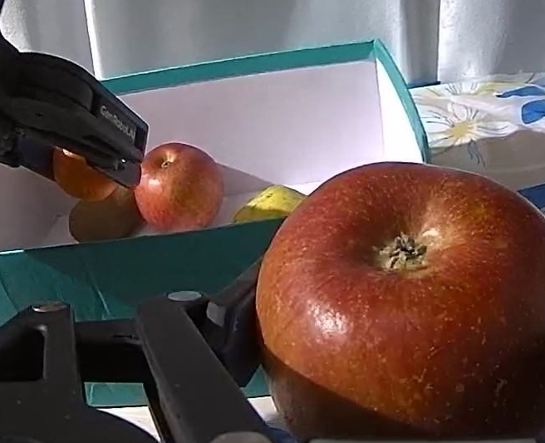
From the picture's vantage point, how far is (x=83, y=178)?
333mm

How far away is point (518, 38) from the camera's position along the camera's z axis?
548 millimetres

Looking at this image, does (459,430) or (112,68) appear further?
(112,68)

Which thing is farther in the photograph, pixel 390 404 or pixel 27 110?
pixel 27 110

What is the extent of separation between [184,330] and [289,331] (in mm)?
17

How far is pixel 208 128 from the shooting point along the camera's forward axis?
0.455m

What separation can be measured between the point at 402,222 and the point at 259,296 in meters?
0.028

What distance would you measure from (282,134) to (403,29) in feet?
0.655

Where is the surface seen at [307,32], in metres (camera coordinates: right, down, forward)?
(0.031, -0.181, 0.580)

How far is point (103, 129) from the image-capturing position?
25.3 cm

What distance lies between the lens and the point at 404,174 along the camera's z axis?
109mm

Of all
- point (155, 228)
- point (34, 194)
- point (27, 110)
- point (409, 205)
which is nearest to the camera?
point (409, 205)

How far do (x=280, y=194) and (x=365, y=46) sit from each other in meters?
0.129

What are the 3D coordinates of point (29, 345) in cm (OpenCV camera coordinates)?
(-3.8, 2.0, 9.0)

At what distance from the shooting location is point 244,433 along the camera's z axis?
2.59 inches

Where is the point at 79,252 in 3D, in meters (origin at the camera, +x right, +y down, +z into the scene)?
(-0.085, 0.015, 0.265)

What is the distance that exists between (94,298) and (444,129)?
344mm

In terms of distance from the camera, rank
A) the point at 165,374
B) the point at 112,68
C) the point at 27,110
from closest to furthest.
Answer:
1. the point at 165,374
2. the point at 27,110
3. the point at 112,68

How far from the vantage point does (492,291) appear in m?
0.090

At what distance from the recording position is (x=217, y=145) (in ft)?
1.519

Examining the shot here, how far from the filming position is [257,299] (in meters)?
0.109

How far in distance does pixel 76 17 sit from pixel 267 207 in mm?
338

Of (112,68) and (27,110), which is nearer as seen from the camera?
(27,110)
